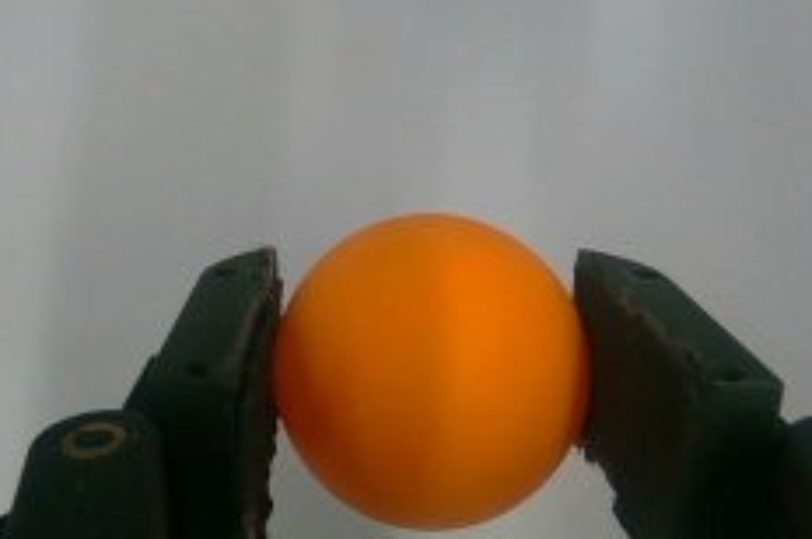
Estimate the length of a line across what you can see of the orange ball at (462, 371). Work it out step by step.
Actual span ≈ 3.3 cm
Opposite edges: (274, 371), (586, 371)
Span in the image = 586 - 274 = 312 px
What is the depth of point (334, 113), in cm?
22.6
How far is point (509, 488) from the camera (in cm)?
7.6
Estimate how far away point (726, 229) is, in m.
0.20
